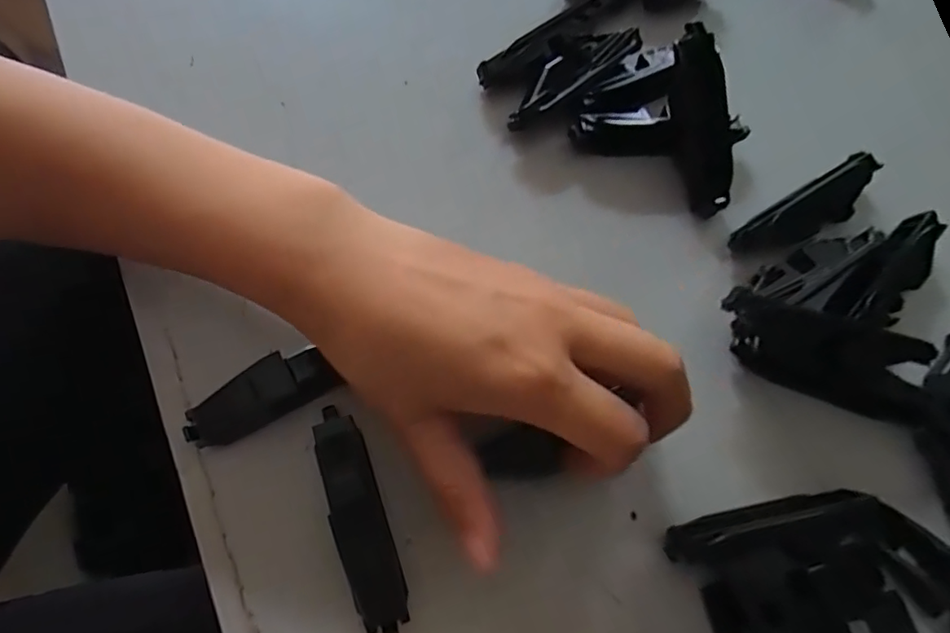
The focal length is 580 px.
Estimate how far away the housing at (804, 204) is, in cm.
25.9
